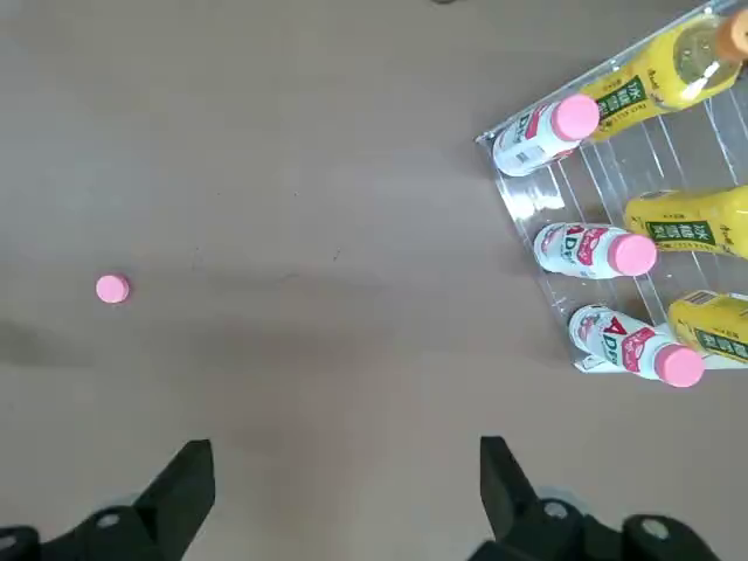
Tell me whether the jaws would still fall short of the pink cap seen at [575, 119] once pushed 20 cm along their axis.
yes
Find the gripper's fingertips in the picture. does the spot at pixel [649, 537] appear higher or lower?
The spot at pixel [649, 537] is lower in the picture.
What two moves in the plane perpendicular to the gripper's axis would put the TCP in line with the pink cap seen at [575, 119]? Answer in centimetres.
Shift 18.6 cm right and 17.0 cm up.
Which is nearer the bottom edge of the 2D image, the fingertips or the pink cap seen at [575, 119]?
The fingertips are closer to the bottom edge than the pink cap seen at [575, 119].
